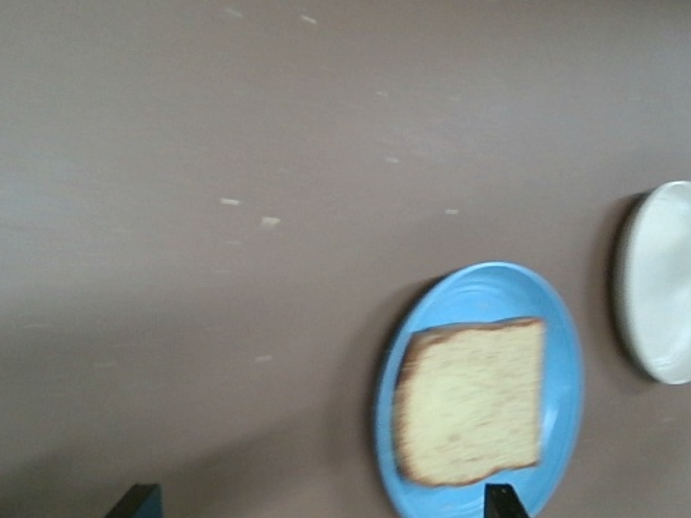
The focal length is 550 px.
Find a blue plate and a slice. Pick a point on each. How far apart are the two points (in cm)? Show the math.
Blue plate: at (490, 290), depth: about 39.8 cm
Slice: at (465, 410), depth: about 36.5 cm
Gap across the image: about 8.4 cm
Depth gap = 39.8 - 36.5 = 3.3 cm
Total distance = sqrt(gap across the image^2 + depth gap^2) = sqrt(8.4^2 + 3.3^2) = 9.0 cm
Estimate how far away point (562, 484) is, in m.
0.487
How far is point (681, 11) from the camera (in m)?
0.615
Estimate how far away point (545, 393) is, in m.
0.429
